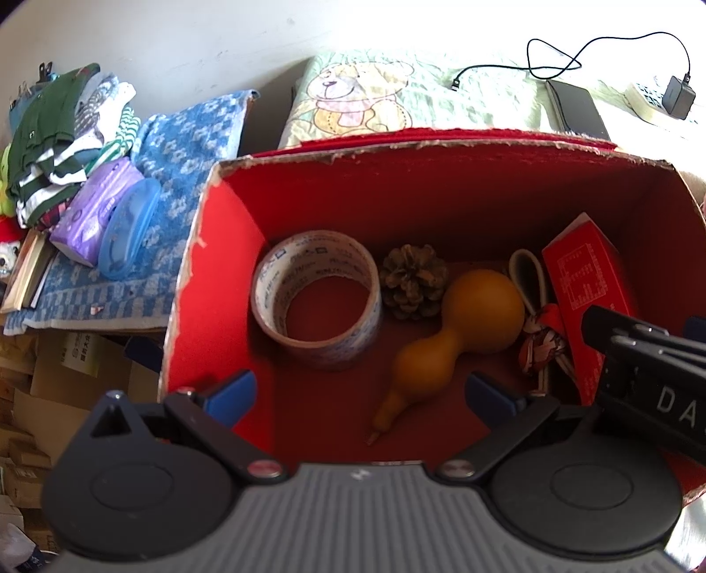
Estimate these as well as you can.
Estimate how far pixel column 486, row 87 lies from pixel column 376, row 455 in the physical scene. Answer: Close to 45.2cm.
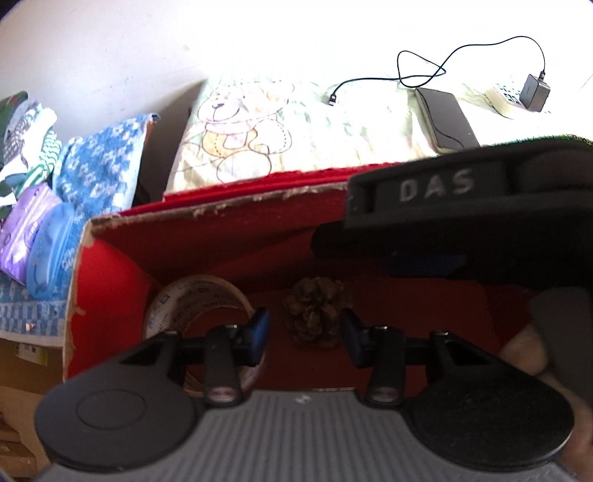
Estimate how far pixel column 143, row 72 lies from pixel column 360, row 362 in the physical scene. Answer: Close to 59.7cm.
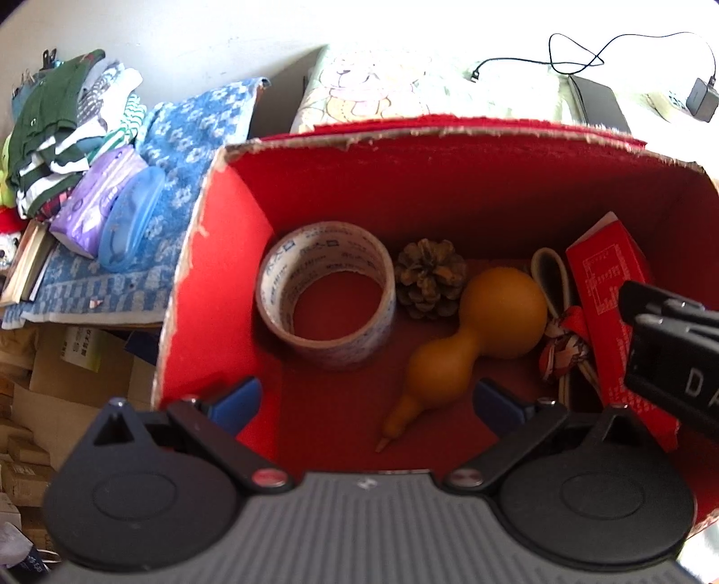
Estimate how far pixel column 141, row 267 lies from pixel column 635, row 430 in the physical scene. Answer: Close to 41.7cm.
